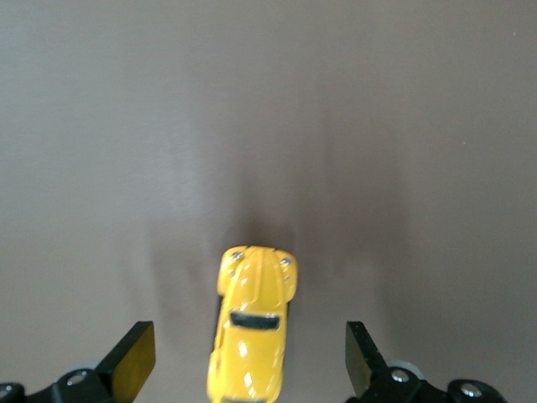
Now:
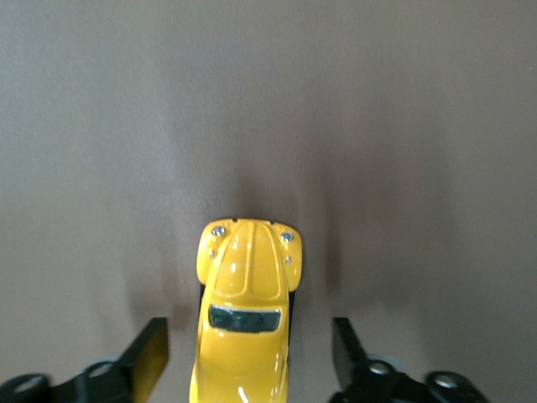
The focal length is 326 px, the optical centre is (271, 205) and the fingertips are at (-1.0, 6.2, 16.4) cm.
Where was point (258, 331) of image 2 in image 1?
[263, 330]
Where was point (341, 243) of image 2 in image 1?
[326, 266]
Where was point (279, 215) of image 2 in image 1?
[280, 243]
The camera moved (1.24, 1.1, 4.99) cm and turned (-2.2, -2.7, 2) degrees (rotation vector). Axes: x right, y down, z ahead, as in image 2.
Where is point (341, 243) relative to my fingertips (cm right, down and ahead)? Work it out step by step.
In image 1: (326, 266)
Lens distortion: small
Corrected for the turn = (326, 266) rotated by (2.2, 2.7, -2) degrees = (343, 251)
Shift in y = 251 - 243 = 8 px, too small to triangulate
Depth ≈ 15.7 cm
Right of the camera = (x - centre x) × depth / focal length = (341 - 271) × 15.7 / 326 = 3.4 cm
Down from the camera = (y - centre y) × depth / focal length = (243 - 205) × 15.7 / 326 = 1.8 cm
From the fingertips = (right, down, depth) - fingertips = (3.4, 1.8, 15.7) - (-1.0, 6.2, 16.4) = (4.4, -4.4, -0.7) cm
Would closing now pinch that exact spot? no
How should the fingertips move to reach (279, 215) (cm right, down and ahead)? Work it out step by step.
In image 1: (280, 243)
Lens distortion: small
Corrected for the turn = (280, 243) rotated by (2.2, 2.7, -2) degrees = (296, 230)
Shift in x = 296 - 279 = 17 px
Pixels from centre = 296 - 271 = 25 px
Depth = (focal length × move right - pixels from centre × move ahead) / shift = (326 × 1.24 - 25 × 4.99) / 17 = (404.24 - 124.75) / 17 = 279.49 / 17 = 16.4 cm
Right of the camera = (x - centre x) × depth / focal length = (279 - 271) × 16.4 / 326 = 0.4 cm
Down from the camera = (y - centre y) × depth / focal length = (215 - 205) × 16.4 / 326 = 0.5 cm
From the fingertips = (right, down, depth) - fingertips = (0.4, 0.5, 16.4) - (-1.0, 6.2, 16.4) = (1.4, -5.7, 0.0) cm
Would closing now pinch that exact spot? no
